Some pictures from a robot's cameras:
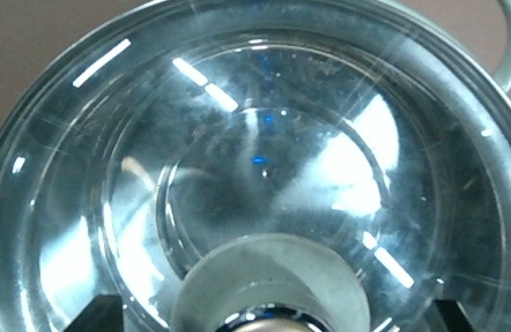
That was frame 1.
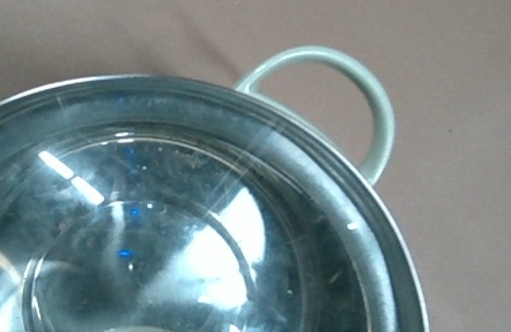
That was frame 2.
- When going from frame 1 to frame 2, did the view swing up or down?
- up
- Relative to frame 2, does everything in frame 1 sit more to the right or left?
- right
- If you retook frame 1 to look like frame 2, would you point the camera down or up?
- up
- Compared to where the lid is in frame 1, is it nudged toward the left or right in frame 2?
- left
